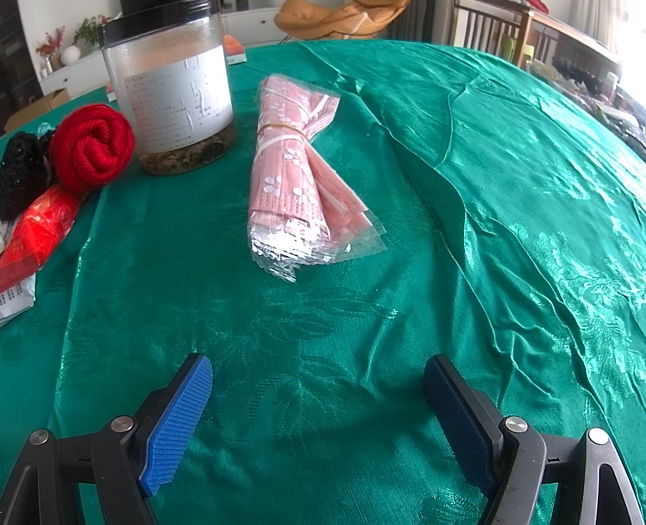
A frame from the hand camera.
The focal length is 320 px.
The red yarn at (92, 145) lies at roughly 0.146 metres from the camera.
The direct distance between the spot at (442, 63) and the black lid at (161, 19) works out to 0.438 metres.
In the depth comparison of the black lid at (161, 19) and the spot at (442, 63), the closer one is the black lid at (161, 19).
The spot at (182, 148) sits 0.189 metres from the camera.
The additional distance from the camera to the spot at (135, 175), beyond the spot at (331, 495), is 0.119 metres.
